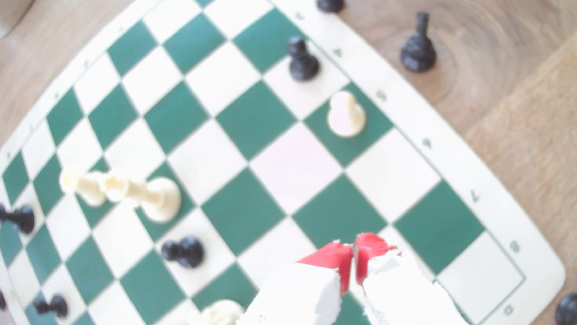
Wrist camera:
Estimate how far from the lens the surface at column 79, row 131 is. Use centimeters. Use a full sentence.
The camera sees the surface at column 79, row 131 at a depth of 26.5 centimeters.

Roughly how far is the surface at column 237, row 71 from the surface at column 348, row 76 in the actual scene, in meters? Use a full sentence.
The real-world distance between the surface at column 237, row 71 and the surface at column 348, row 76 is approximately 0.066 meters.

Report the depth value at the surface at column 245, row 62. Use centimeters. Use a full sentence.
The depth of the surface at column 245, row 62 is 24.8 centimeters.

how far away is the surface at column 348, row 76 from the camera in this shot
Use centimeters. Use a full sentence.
The surface at column 348, row 76 sits 23.3 centimeters from the camera.

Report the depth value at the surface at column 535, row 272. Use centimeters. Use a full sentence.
The depth of the surface at column 535, row 272 is 18.3 centimeters.

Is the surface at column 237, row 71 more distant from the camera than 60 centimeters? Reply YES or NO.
NO

